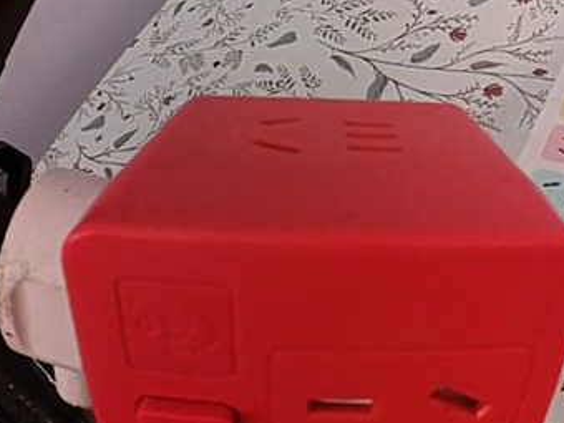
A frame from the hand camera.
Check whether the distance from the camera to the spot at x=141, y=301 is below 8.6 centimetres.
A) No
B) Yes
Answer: B) Yes
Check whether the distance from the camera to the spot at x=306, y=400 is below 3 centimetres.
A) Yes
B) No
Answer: B) No
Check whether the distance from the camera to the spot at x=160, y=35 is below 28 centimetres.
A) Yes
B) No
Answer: B) No
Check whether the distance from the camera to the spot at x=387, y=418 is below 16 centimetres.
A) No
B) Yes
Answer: B) Yes
